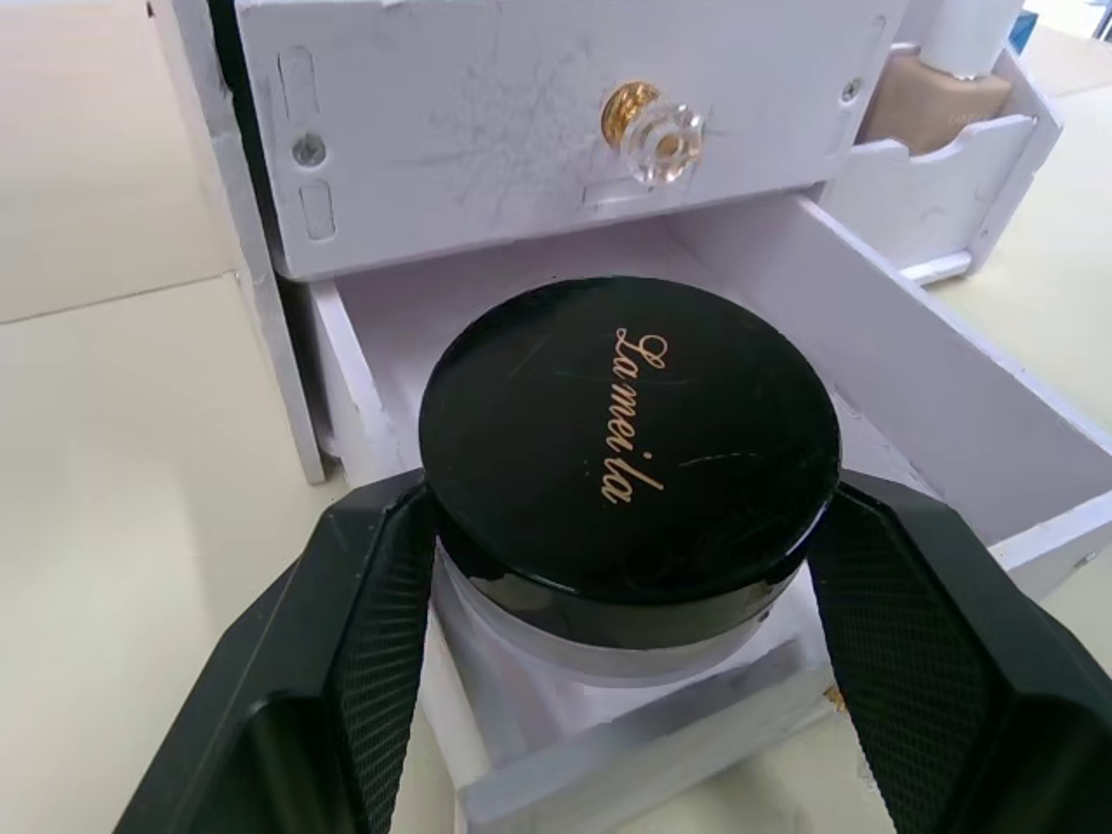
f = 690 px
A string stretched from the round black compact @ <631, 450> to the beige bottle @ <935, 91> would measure 23.2 centimeters.
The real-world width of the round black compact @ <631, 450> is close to 4.8 centimeters.
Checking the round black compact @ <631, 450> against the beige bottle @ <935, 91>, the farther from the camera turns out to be the beige bottle.
